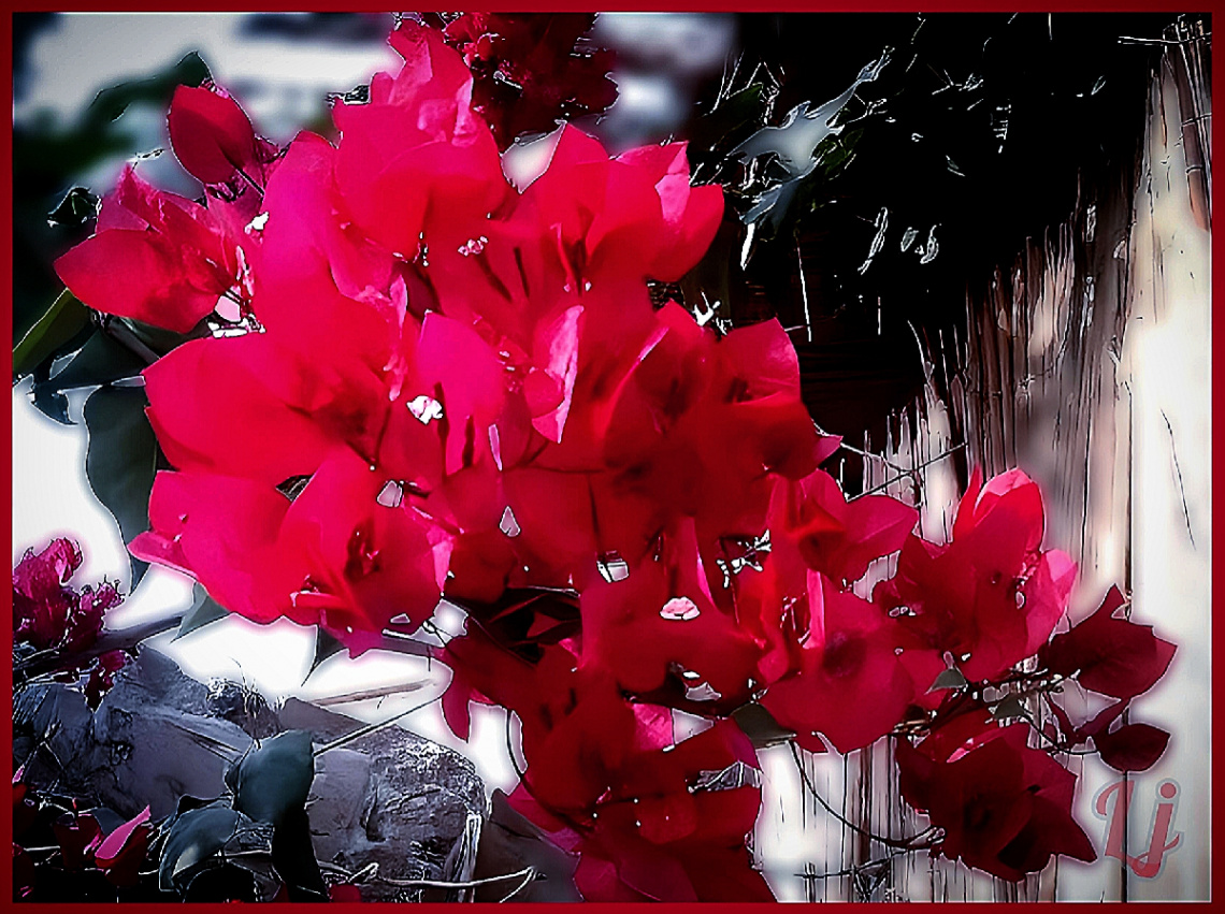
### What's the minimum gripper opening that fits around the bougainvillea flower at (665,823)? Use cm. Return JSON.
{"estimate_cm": 5.4}

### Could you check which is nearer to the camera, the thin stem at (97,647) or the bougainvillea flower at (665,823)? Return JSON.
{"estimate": "bougainvillea flower"}

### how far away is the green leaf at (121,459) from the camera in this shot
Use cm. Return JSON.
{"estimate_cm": 48.4}

